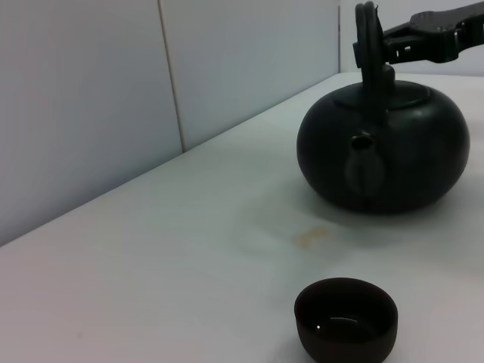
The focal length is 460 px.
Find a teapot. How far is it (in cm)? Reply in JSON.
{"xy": [382, 147], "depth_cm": 32.5}
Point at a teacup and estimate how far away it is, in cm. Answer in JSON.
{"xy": [345, 318], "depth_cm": 26.3}
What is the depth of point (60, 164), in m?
0.431
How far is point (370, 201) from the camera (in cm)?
34.6
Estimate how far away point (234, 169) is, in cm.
48.2
